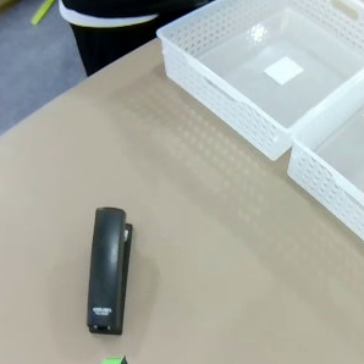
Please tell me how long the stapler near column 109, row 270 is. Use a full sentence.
A ruler laid along the stapler near column 109, row 270 would read about 11.9 cm.
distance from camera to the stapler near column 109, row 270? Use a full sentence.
The distance between the lens and the stapler near column 109, row 270 is 39.8 cm.
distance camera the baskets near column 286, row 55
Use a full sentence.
Along the camera's viewing axis, the baskets near column 286, row 55 is 61.1 cm out.
